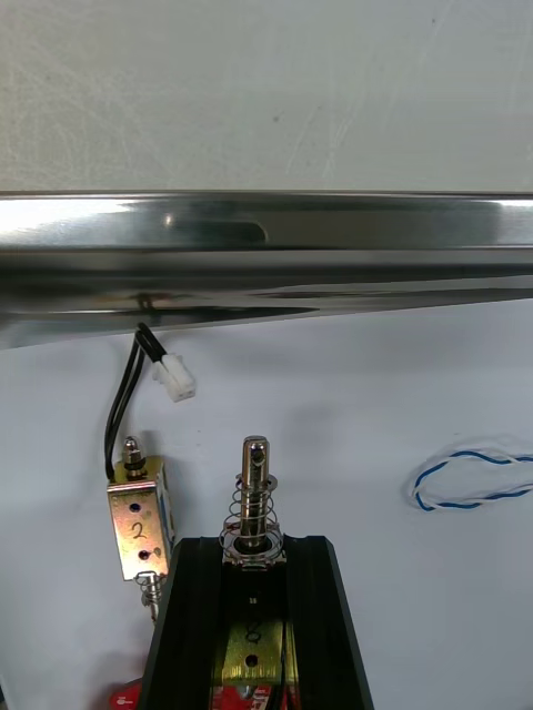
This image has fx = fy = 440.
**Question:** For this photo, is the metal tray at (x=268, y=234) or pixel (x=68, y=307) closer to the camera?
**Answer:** The closer one is the metal tray at (x=268, y=234).

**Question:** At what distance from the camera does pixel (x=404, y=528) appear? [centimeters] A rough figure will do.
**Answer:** 14 centimeters, roughly.

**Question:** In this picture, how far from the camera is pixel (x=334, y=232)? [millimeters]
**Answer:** Looks like 92 millimeters.

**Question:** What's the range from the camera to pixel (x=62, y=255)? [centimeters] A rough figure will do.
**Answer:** It's 9 centimeters away.

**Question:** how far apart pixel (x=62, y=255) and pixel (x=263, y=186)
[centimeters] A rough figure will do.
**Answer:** About 6 centimeters.

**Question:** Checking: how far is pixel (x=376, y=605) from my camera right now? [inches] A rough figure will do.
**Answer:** 6 inches from the camera.

